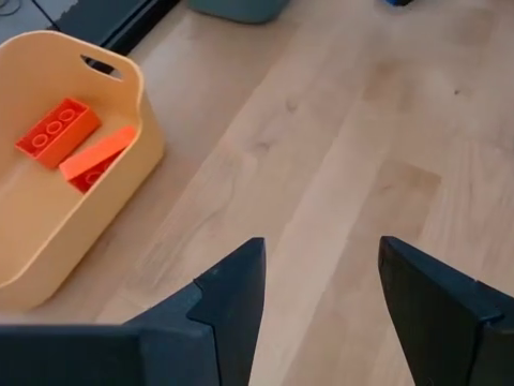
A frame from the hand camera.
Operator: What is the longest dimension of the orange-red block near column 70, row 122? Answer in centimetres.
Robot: 6.3 cm
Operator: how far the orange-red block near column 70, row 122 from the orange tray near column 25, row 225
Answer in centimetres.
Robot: 9.5 cm
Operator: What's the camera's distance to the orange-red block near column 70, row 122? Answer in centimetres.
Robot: 30.5 cm
